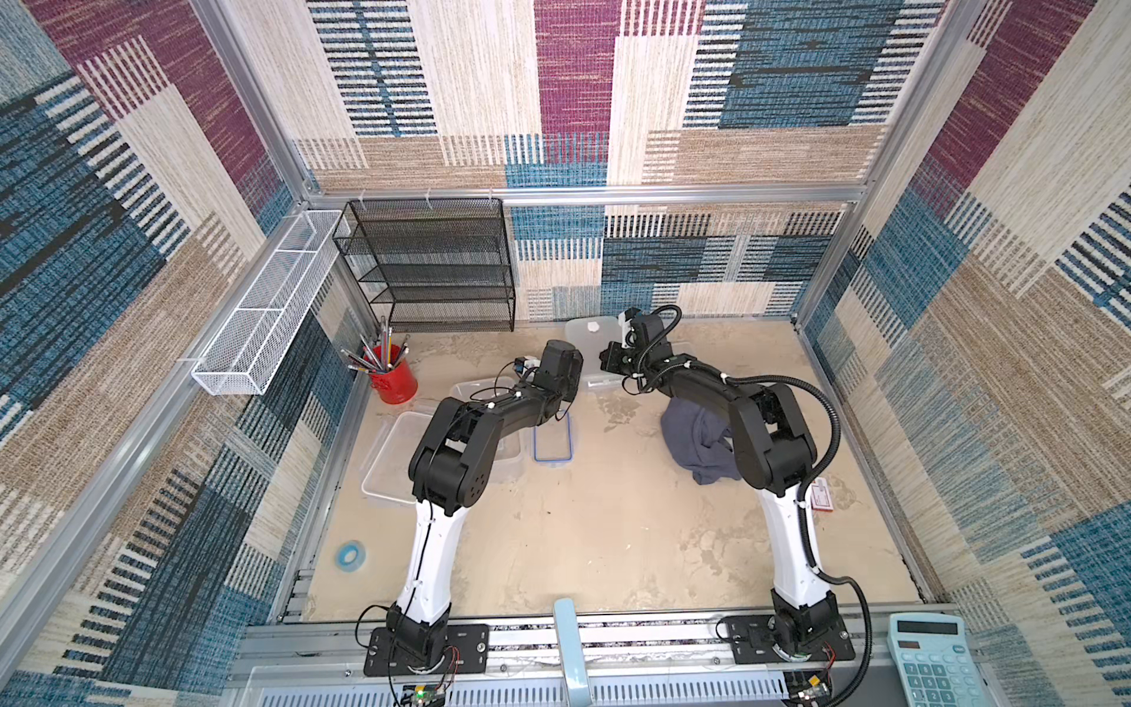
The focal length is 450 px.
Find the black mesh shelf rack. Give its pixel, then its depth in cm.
(431, 261), 110.8 cm
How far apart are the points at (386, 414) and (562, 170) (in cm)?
67.8
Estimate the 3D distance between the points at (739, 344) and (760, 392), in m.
0.567
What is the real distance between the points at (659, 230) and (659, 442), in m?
0.497
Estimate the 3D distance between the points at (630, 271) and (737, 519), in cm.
63.4
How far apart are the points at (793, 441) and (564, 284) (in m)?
0.718
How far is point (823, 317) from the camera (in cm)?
117.1
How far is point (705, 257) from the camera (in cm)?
111.8
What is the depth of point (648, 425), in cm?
102.1
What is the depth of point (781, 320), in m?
1.247
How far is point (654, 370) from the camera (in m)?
0.816
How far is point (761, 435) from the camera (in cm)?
60.0
